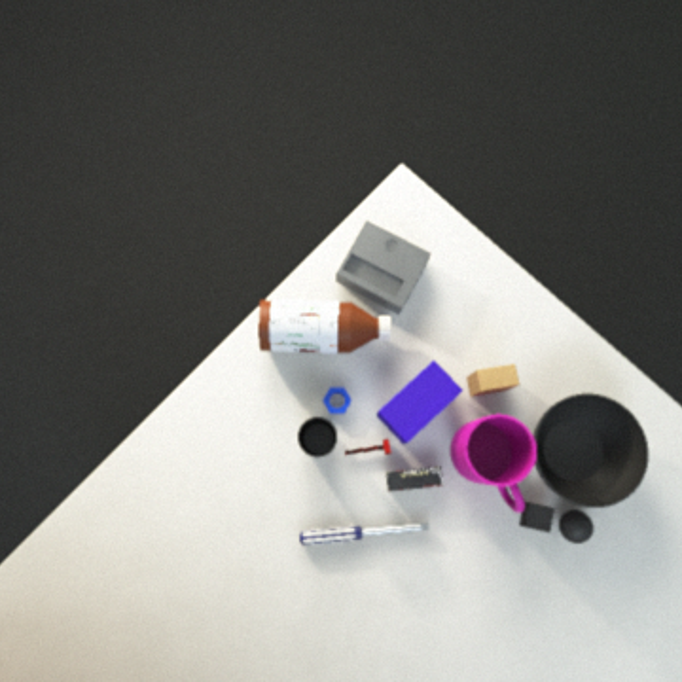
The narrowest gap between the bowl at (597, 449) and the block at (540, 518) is 18 mm.
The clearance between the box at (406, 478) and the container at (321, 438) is 71 mm.
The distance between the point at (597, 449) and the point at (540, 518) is 118 mm.
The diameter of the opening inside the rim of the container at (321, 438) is 44 mm.
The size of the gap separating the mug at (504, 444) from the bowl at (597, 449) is 8 mm.
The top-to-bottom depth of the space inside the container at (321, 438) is 70 mm.
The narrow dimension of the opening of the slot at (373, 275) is 24 mm.
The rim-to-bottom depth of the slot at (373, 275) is 8 mm.
